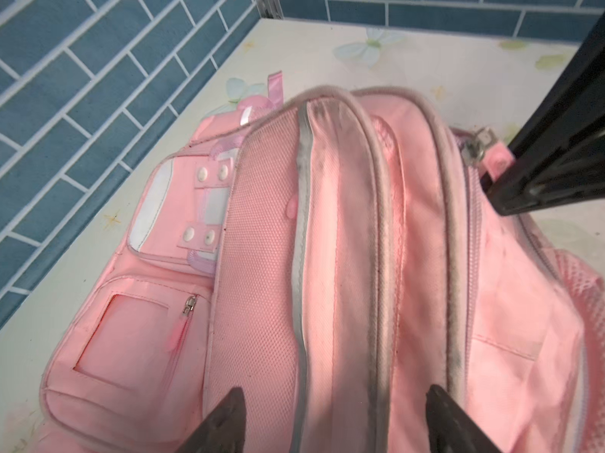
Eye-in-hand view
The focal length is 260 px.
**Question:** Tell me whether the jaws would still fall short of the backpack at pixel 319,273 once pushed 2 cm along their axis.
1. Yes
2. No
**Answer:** 1

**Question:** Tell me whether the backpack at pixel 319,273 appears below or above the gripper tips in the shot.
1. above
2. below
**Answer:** 1

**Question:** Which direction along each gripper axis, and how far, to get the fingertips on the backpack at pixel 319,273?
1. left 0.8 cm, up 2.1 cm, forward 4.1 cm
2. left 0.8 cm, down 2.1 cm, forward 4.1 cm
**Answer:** 1

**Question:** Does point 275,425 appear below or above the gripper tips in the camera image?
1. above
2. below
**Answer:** 2

